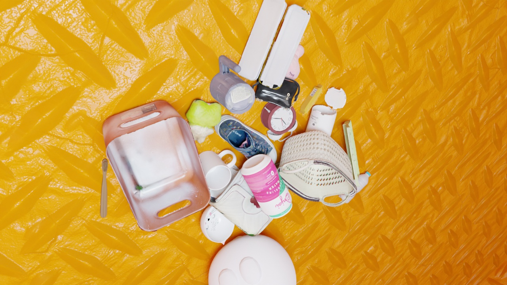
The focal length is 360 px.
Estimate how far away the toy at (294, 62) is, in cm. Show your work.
Edges: (302, 46), (289, 79)
Actual size ≈ 9.4 cm
Size in the image = √((302 - 289)² + (79 - 46)²) = 35 px
Distance = focal length × actual size / size in the image = 360 × 9.4 / 35 = 96.7 cm
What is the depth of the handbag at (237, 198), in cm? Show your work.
Edges: (225, 188), (265, 228)
Actual size ≈ 16.3 cm
Size in the image = √((265 - 225)² + (228 - 188)²) = 57 px
Distance = focal length × actual size / size in the image = 360 × 16.3 / 57 = 102.9 cm
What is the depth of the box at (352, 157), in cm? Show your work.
Edges: (346, 121), (357, 187)
Actual size ≈ 20.9 cm
Size in the image = √((357 - 346)² + (187 - 121)²) = 67 px
Distance = focal length × actual size / size in the image = 360 × 20.9 / 67 = 112.3 cm
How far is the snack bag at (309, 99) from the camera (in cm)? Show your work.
Edges: (321, 85), (301, 113)
Actual size ≈ 10.3 cm
Size in the image = √((321 - 301)² + (113 - 85)²) = 34 px
Distance = focal length × actual size / size in the image = 360 × 10.3 / 34 = 109.1 cm
